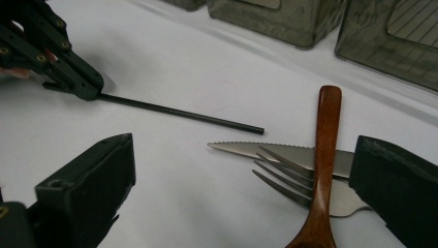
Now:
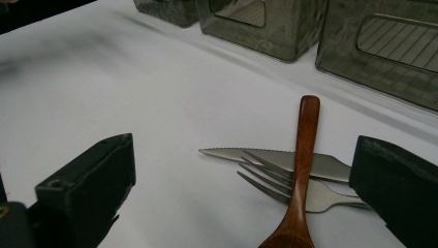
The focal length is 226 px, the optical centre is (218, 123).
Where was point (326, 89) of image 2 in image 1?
[348, 79]
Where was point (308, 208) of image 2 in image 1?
[332, 212]
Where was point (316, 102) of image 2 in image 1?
[337, 93]
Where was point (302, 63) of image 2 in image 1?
[319, 50]
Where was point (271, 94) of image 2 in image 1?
[286, 84]
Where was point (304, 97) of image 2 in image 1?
[323, 88]
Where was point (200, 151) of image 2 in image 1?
[209, 145]
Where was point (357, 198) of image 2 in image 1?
hidden
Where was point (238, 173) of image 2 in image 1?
[252, 171]
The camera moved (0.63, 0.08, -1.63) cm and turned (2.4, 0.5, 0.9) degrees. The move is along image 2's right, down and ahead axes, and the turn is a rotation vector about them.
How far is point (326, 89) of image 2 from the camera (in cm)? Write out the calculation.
In image 1: (348, 79)
Lens distortion: small
With the camera's turn undone = (348, 79) rotated by (-2.4, -0.5, -0.9) degrees = (344, 87)
Shift in x = 344 - 326 = 18 px
Pixels from centre = 344 - 218 = 126 px
Depth = (focal length · move right - pixels from centre · move ahead) / shift = (226 · 0.63 - 126 · (-1.63)) / 18 = (142.38 - (-205.38)) / 18 = 347.76 / 18 = 19.3 cm
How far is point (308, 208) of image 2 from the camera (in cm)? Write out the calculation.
In image 1: (332, 212)
Lens distortion: small
With the camera's turn undone = (332, 212) rotated by (-2.4, -0.5, -0.9) degrees = (333, 221)
Shift in x = 333 - 308 = 25 px
Pixels from centre = 333 - 218 = 115 px
Depth = (focal length · move right - pixels from centre · move ahead) / shift = (226 · 0.63 - 115 · (-1.63)) / 25 = (142.38 - (-187.45)) / 25 = 329.83 / 25 = 13.2 cm
